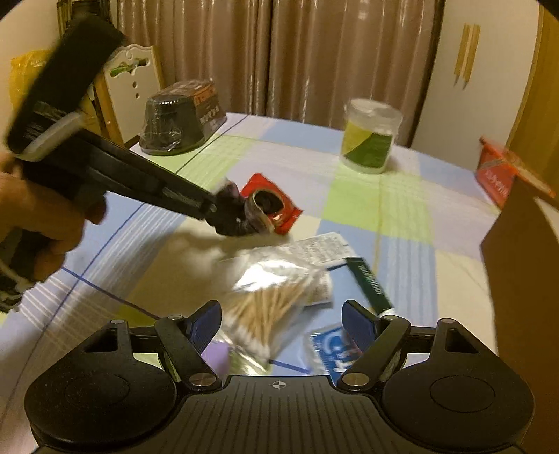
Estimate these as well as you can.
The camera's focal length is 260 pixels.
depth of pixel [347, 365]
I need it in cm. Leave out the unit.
15.6
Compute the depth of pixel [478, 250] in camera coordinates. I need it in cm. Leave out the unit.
27.7
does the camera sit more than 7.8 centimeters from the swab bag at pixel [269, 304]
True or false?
true
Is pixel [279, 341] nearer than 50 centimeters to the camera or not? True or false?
true
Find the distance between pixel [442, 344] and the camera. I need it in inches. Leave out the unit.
2.6
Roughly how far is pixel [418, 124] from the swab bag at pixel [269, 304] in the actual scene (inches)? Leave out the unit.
52.0
